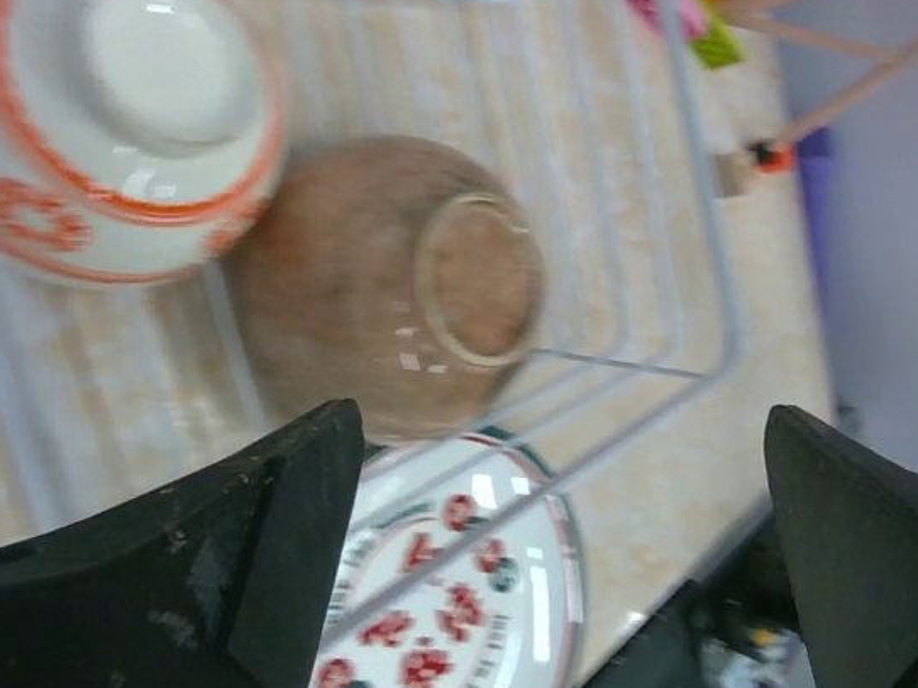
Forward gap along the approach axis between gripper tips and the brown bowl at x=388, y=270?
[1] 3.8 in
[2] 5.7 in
[1] 3.8 in
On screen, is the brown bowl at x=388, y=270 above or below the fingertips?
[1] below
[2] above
[2] above
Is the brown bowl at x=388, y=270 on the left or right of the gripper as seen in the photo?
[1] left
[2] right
[1] left
